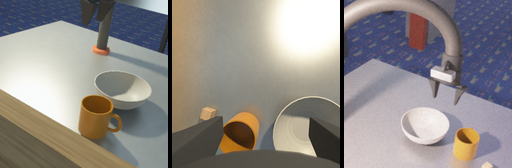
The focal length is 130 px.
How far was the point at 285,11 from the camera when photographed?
0.377 m

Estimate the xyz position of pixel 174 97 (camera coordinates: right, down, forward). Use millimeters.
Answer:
(-251, 40, 412)

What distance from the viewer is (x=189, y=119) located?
0.406 m

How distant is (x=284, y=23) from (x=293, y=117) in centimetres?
27.7

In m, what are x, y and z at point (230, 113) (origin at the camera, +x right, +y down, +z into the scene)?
(-0.077, 0.089, 0.392)

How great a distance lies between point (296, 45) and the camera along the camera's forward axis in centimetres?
37.3

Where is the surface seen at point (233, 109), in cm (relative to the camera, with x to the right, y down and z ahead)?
(-6.7, 7.5, 39.1)

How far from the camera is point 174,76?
1.354ft

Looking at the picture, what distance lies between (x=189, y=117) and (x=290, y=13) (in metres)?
0.439

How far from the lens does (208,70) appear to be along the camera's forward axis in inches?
15.80

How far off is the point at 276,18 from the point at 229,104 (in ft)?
0.971

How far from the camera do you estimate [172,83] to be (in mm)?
413

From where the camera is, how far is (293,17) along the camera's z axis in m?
0.375

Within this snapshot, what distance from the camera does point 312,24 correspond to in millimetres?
368

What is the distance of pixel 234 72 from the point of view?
392 millimetres

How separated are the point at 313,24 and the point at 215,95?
36.1cm
